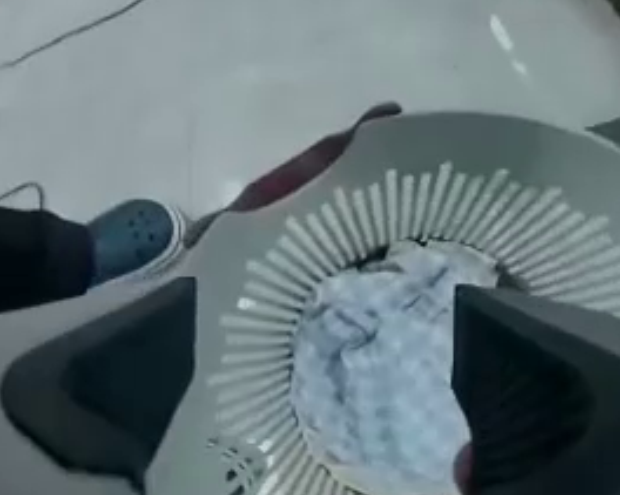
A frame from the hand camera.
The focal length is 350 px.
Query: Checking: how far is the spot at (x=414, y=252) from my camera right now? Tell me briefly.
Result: Around 0.351 m.
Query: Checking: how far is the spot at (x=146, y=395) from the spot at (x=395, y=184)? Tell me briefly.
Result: Close to 0.218 m.
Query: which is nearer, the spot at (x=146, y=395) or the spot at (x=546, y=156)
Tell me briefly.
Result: I'd say the spot at (x=146, y=395).
